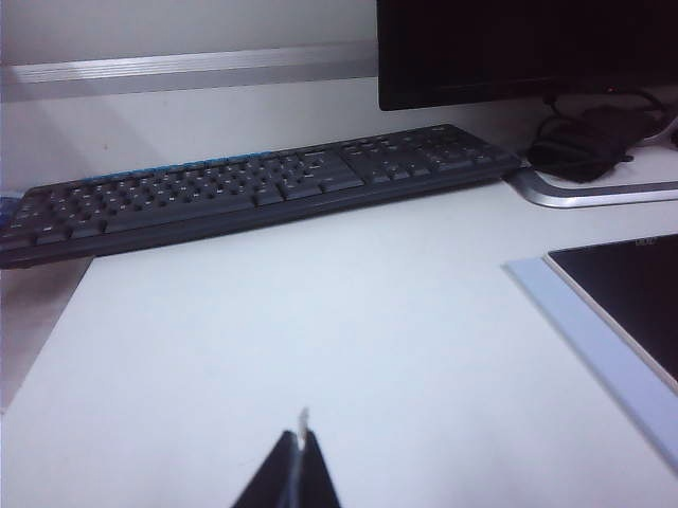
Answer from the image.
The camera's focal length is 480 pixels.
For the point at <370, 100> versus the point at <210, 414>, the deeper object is the point at <370, 100>.
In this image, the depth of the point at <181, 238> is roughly 36.3 cm.
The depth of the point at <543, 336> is 26.2 cm.
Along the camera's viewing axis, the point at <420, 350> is 25.7 cm out.
